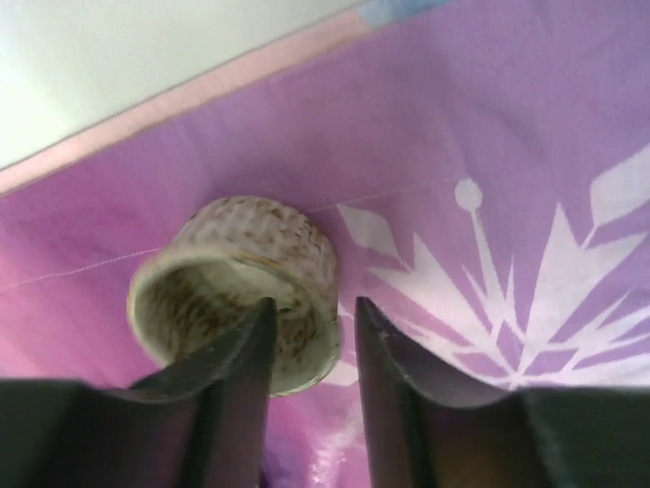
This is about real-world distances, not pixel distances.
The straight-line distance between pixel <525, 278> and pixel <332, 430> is 5.5 inches.
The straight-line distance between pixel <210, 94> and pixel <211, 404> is 4.1 inches.
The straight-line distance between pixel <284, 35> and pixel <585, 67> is 3.2 inches.
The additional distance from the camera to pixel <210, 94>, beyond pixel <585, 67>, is 1.3 inches.
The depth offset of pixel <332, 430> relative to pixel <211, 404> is 6.2 inches.
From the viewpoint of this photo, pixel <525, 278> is 5.3 inches away.
